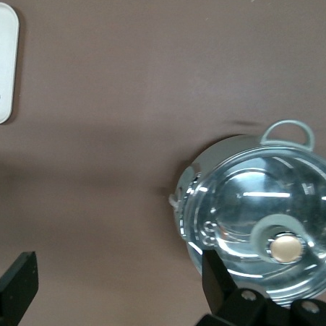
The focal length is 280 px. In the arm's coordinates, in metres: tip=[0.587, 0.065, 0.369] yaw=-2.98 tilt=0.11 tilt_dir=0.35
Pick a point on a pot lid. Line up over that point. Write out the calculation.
Pot lid: pixel (274, 228)
Going straight down, the gripper lands at: (152, 158)
Error right in the image: about 0.162 m
Error up in the image: about -0.064 m
Image right, in the arm's axes = (cos(yaw), sin(yaw)) = (cos(-2.98), sin(-2.98)) = (-0.987, -0.161)
Image up, in the arm's axes = (-sin(yaw), cos(yaw)) = (0.161, -0.987)
Move = error right * image right + error up * image up = 0.162 * (-0.987, -0.161) + (-0.064) * (0.161, -0.987) = (-0.170, 0.037) m
Target = tip + move = (0.587, 0.065) + (-0.170, 0.037) = (0.417, 0.102) m
Length of the move = sqrt((-0.170)^2 + 0.037^2) = 0.174 m
Already lined up (within 0.02 m)? 0.174 >= 0.02, so no
